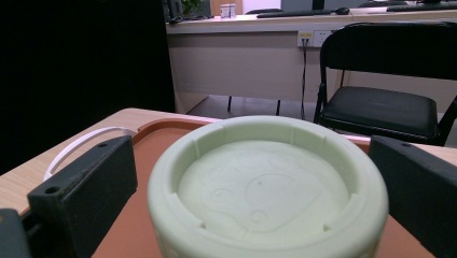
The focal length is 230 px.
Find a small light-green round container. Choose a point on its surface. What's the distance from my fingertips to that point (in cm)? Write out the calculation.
Where the fingertips would meet: at (246, 146), depth ≈ 11.2 cm
Small light-green round container: at (267, 188), depth ≈ 7.2 cm
Ahead = object depth − fingertip depth = 7.2 − 11.2 = -4.0 cm
Right of the fingertips ≈ 0.3 cm
Down from the fingertips ≈ 1.0 cm
Distance = √(ahead² + right² + down²) = √((-4.0)² + 0.3² + 1.0²) = 4.1 cm
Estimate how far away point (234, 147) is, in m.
0.099
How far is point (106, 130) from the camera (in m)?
0.214
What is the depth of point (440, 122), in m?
0.826
